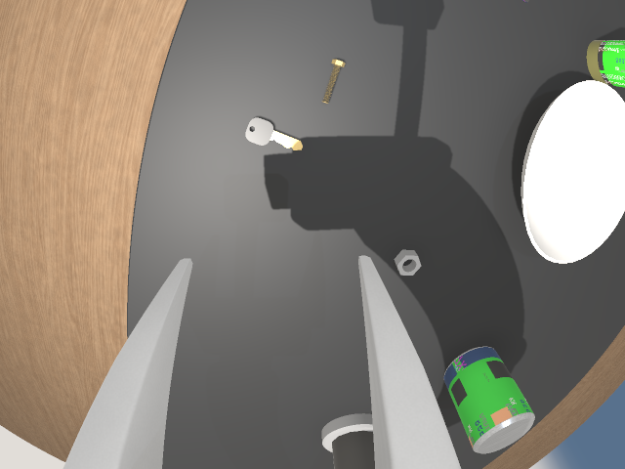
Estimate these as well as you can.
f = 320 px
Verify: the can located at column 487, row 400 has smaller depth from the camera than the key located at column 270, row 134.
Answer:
no
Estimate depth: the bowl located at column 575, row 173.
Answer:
9.2 inches
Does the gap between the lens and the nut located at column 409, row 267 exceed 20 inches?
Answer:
no
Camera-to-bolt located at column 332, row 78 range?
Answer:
7.7 inches
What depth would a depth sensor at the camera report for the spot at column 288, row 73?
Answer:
7.8 inches
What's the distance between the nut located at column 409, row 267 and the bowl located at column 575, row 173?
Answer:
7.7 inches
